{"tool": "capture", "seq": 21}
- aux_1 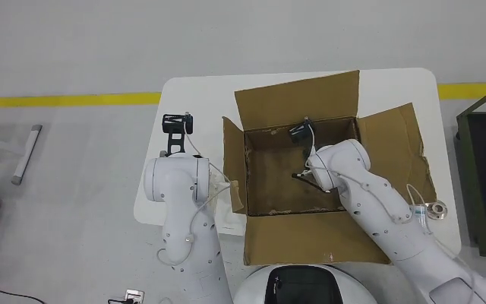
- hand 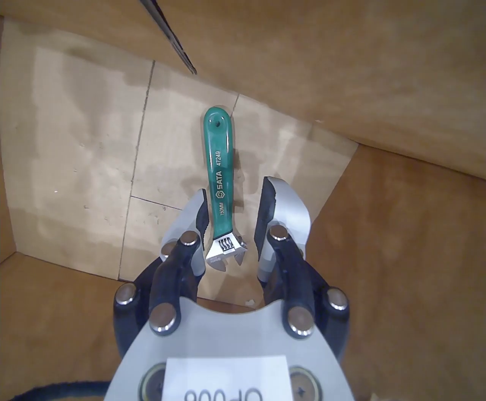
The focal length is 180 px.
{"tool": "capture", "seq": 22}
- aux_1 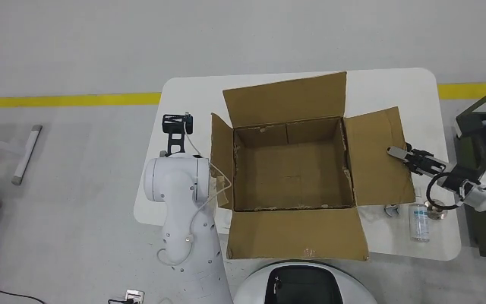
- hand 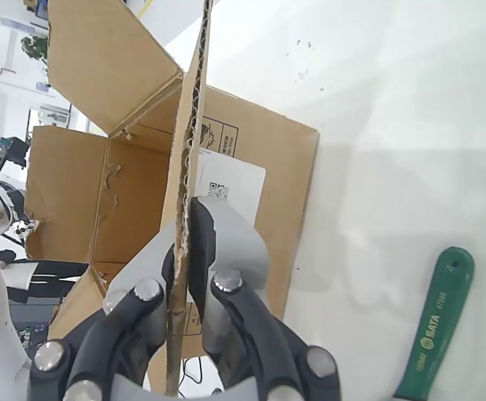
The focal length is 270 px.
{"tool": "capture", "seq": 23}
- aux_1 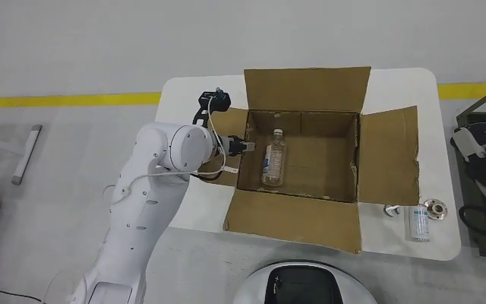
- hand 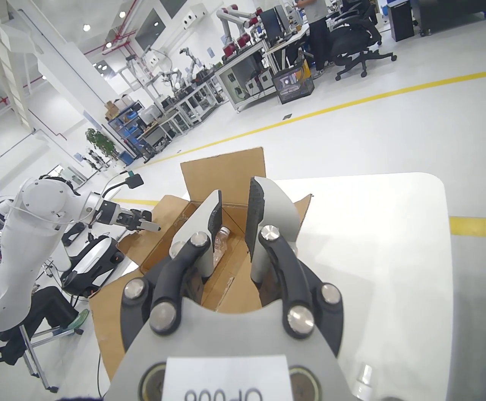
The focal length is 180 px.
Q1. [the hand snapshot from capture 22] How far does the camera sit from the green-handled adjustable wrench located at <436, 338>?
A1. The depth is 18.5 centimeters.

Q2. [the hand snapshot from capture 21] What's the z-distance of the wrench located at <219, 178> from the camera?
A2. Depth: 15.0 centimeters.

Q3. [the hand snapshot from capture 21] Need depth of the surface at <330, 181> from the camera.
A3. 16.5 centimeters, roughly.

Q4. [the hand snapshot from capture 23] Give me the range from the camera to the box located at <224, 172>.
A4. Close to 40.7 centimeters.

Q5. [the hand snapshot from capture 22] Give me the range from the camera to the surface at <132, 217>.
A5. Maybe 44.9 centimeters.

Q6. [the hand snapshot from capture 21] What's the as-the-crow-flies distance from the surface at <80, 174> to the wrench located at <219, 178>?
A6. Approximately 12.1 centimeters.

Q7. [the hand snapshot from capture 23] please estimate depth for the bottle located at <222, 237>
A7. It's 56.6 centimeters away.

